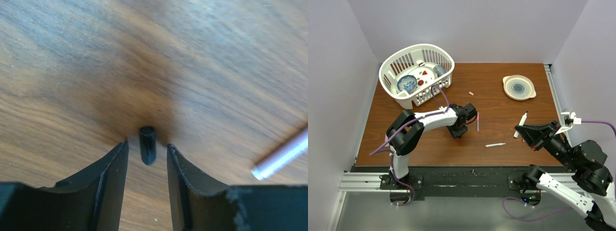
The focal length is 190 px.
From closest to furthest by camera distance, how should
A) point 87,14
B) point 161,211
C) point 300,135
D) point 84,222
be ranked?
point 84,222
point 87,14
point 300,135
point 161,211

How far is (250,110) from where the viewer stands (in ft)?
0.463

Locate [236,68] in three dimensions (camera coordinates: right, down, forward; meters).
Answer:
(0.052, -0.032, 0.123)

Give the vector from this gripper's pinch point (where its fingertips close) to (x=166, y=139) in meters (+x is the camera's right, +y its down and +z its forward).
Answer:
(0.016, -0.006, 0.003)

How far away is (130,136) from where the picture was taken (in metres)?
0.148

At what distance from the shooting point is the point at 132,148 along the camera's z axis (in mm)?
155

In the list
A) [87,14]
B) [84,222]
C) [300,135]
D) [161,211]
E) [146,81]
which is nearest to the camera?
[84,222]

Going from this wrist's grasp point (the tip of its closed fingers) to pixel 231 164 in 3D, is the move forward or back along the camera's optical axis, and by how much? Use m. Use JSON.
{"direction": "forward", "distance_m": 0.022}

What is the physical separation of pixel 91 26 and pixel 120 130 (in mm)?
74

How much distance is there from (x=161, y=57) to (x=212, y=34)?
34 millimetres

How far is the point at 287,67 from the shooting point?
4.91 inches

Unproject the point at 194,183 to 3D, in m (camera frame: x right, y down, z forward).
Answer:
(0.015, 0.027, 0.076)

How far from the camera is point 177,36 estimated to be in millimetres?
111

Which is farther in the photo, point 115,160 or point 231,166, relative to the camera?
point 231,166

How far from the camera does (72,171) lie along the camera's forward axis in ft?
0.542

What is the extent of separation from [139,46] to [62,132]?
0.087 m

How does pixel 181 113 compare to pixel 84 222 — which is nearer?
pixel 84 222

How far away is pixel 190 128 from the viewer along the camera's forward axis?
147 millimetres

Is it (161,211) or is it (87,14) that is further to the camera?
(161,211)

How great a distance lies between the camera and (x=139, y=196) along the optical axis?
0.615ft

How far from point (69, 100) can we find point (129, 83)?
4.4 cm

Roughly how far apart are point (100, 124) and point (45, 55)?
0.187ft

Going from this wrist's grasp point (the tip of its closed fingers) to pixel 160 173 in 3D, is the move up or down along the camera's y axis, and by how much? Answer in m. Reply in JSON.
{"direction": "down", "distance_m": 0.027}

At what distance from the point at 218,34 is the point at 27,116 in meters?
0.141

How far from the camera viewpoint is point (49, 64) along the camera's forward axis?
0.116 m

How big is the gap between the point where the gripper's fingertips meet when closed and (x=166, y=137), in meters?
0.018

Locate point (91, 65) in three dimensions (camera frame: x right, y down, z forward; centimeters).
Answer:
(-4.2, -3.2, 11.8)
